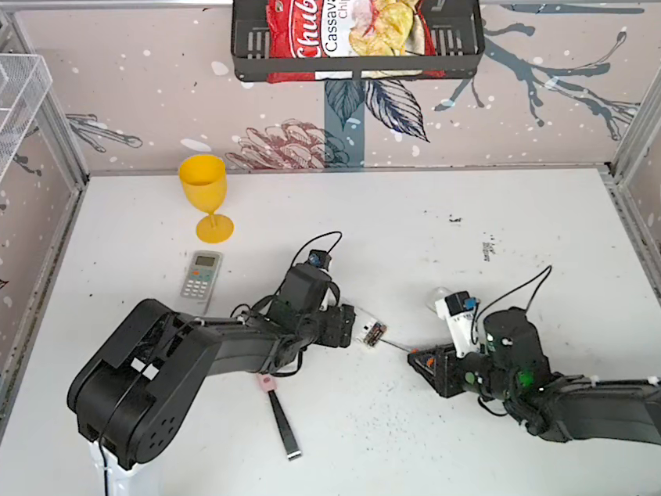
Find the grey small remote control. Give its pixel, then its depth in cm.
(202, 274), 105.9 cm
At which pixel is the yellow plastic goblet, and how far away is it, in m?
(204, 176), 1.048 m
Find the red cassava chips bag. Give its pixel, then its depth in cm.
(323, 22), 88.5 cm
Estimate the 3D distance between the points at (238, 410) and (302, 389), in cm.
10.6
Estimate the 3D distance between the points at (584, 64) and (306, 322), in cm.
73.9
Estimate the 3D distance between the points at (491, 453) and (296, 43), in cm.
69.2
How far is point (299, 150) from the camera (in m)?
1.24
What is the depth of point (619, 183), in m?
1.27
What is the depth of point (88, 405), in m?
0.51
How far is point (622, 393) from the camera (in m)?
0.57
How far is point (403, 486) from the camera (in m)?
0.84
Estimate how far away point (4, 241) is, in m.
1.01
